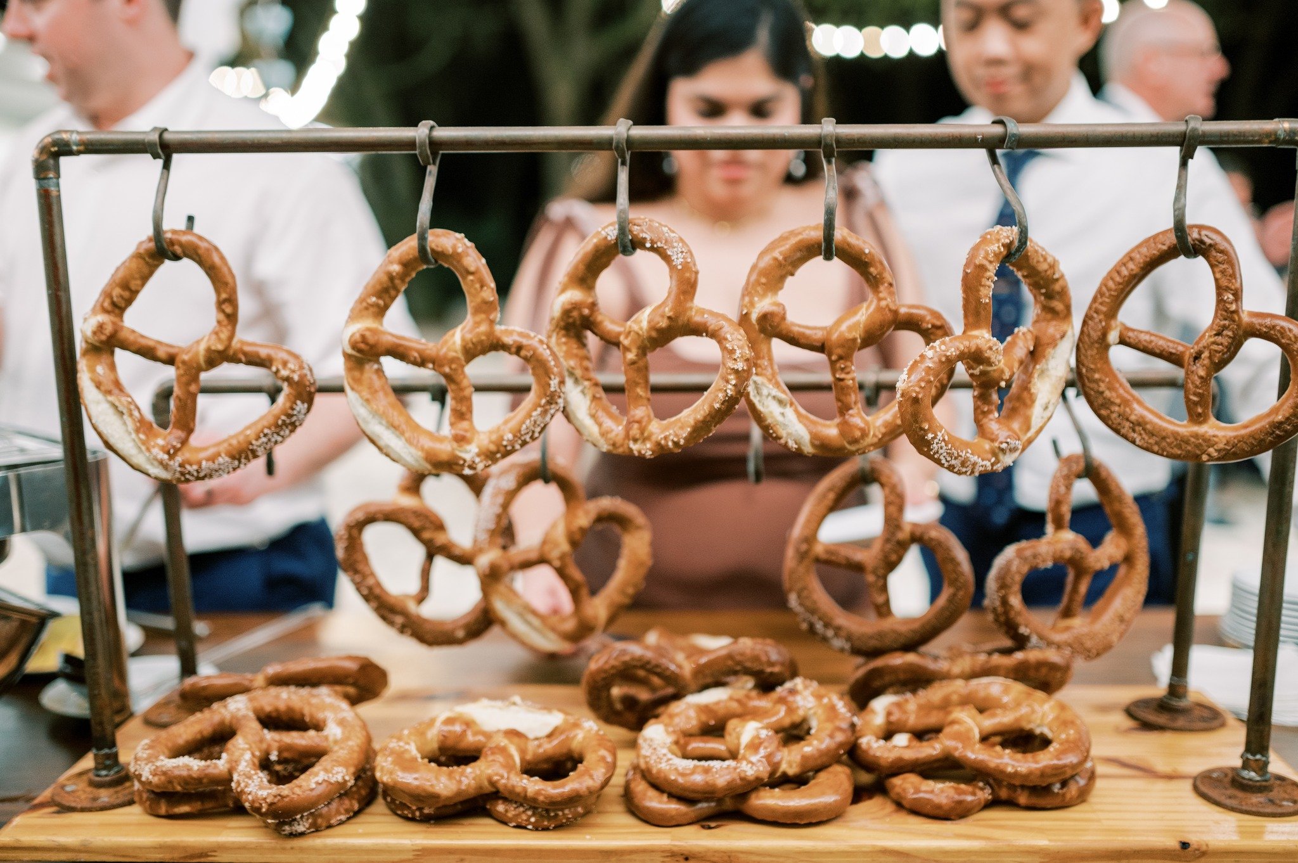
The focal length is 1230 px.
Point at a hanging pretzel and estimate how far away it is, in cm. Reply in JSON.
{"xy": [993, 362], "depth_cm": 70.1}
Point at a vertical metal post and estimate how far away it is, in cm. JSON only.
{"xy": [81, 519], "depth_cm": 76.6}
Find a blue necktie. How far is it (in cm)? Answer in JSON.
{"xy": [1002, 331], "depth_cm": 122.8}
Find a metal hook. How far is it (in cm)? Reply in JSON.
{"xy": [428, 185], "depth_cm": 70.7}
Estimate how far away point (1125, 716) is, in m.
0.86
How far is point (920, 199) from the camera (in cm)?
136.9
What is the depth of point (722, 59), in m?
1.12
